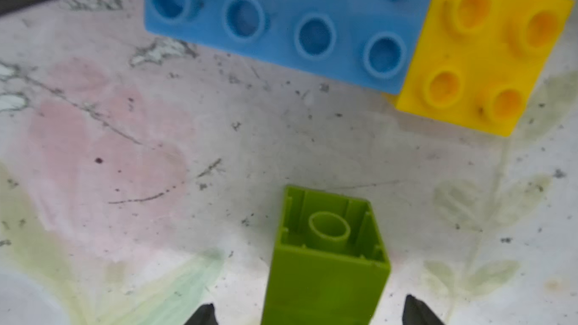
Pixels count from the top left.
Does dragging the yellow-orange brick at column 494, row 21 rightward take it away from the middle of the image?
Yes.
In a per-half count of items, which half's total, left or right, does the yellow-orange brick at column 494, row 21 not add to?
Left.
